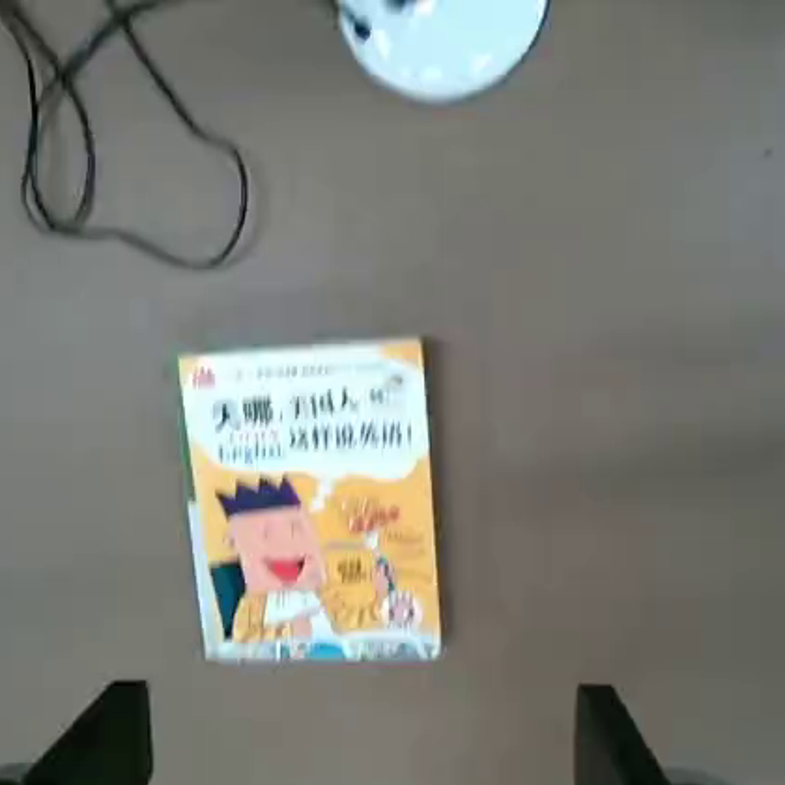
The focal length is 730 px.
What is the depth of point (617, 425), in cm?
52.7
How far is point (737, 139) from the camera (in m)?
0.482
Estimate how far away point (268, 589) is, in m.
0.549
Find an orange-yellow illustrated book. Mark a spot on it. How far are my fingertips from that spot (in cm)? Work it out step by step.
Where the fingertips would meet: at (366, 694), depth ≈ 15.6 cm
Orange-yellow illustrated book: at (311, 499), depth ≈ 52.8 cm
Ahead = object depth − fingertip depth = 52.8 − 15.6 = 37.2 cm
Right of the fingertips ≈ -6.0 cm
Down from the fingertips ≈ -2.1 cm
Total distance = √(ahead² + right² + down²) = √(37.2² + (-6.0)² + (-2.1)²) = 37.7 cm
